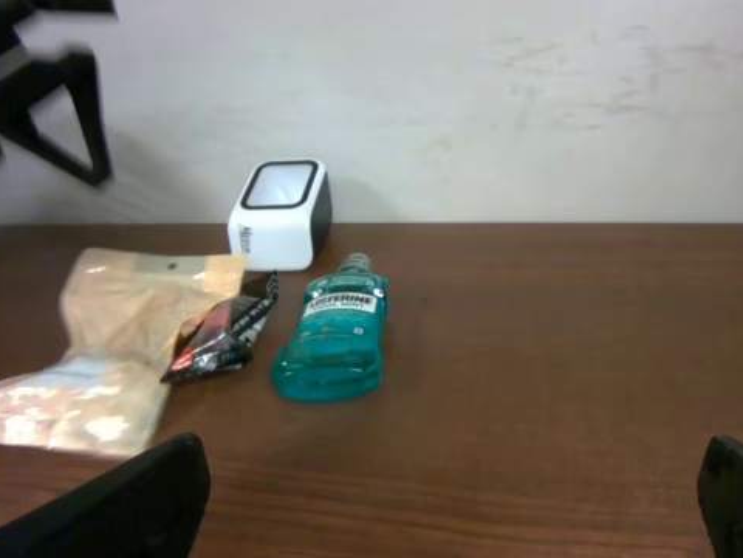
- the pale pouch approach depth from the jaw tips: 163 millimeters
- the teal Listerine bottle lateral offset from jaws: 84 millimeters left
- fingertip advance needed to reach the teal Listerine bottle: 224 millimeters
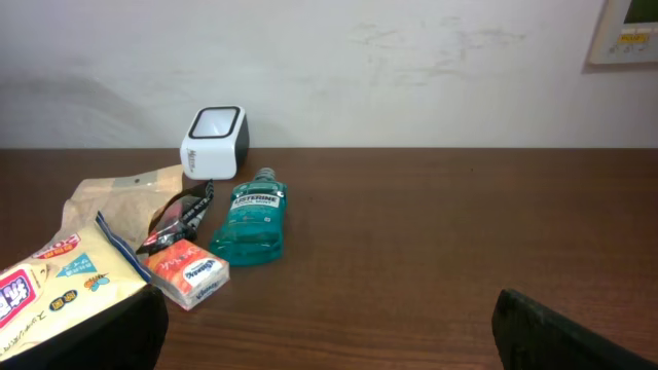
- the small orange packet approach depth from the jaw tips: 180 millimeters
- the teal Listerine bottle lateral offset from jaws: 84 millimeters left
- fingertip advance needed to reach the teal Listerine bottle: 224 millimeters
